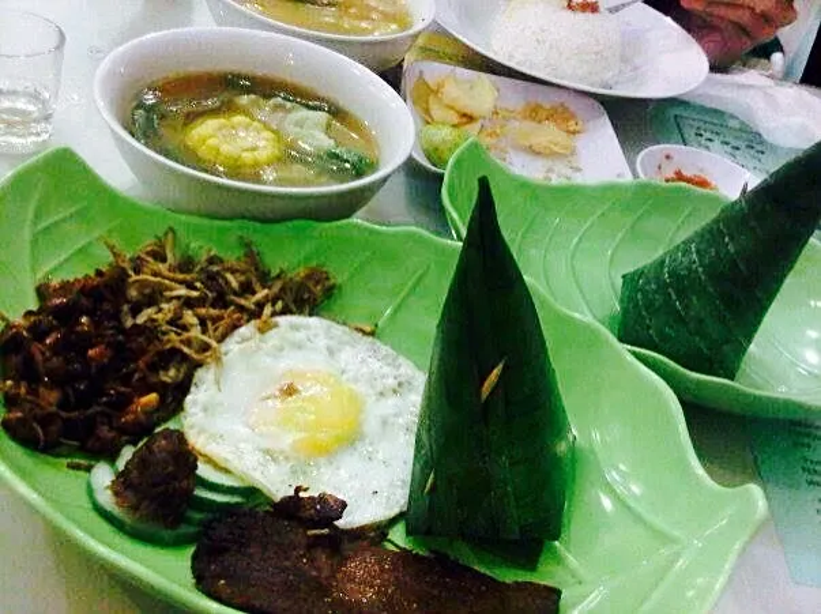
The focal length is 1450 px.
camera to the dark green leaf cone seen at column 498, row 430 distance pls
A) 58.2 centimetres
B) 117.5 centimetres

A

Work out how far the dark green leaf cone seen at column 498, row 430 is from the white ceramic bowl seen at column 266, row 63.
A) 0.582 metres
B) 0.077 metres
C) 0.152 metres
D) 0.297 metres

D

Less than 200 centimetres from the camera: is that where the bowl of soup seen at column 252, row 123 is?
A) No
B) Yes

B

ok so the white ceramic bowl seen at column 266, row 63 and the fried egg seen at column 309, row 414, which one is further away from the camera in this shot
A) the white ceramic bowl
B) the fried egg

A

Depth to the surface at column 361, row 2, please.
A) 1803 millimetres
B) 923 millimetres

B

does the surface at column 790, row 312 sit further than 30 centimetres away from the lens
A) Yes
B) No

A

